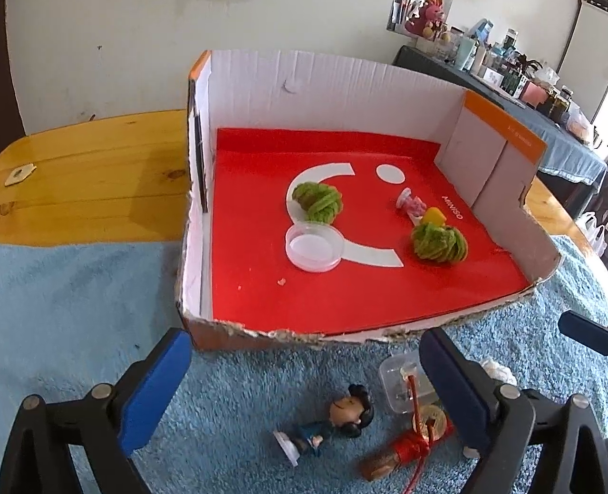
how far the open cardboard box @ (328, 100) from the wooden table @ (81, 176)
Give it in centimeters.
That's roughly 28 cm.

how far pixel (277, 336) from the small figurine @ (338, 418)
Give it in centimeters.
That's roughly 5 cm.

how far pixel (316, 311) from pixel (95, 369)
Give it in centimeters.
That's roughly 14 cm.

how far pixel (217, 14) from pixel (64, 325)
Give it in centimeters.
That's roughly 120 cm.

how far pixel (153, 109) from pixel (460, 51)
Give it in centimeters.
That's roughly 134 cm.

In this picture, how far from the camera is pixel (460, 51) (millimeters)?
Roughly 872 mm.

